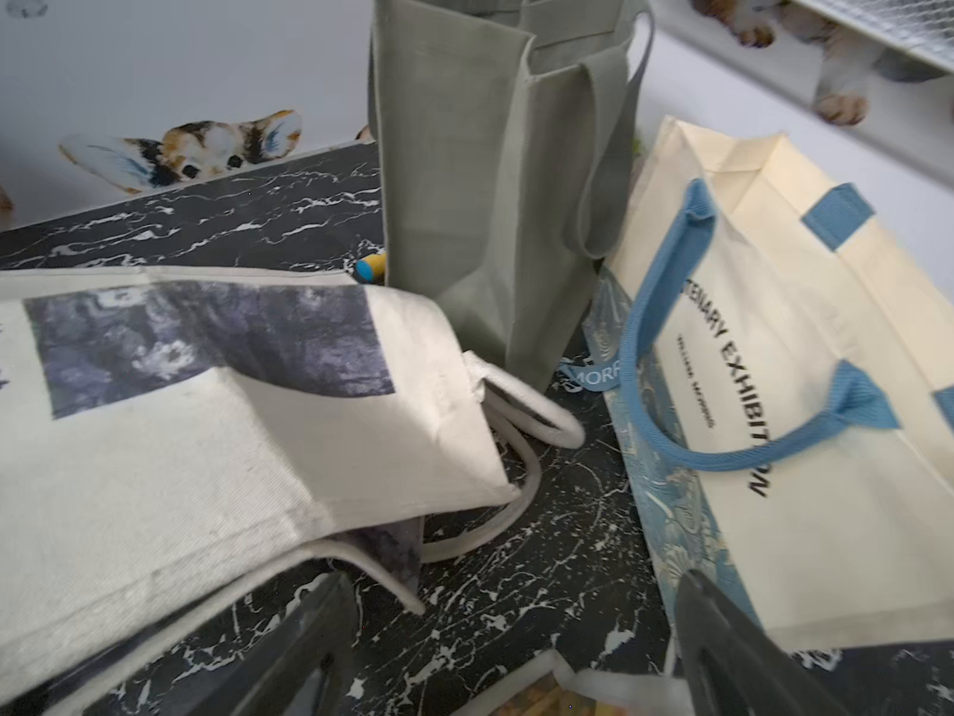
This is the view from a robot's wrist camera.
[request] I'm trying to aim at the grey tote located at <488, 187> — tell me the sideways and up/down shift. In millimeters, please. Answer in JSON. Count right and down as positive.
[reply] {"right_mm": -26, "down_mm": -62}
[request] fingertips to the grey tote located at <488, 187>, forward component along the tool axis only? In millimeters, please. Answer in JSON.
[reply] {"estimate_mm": 281}
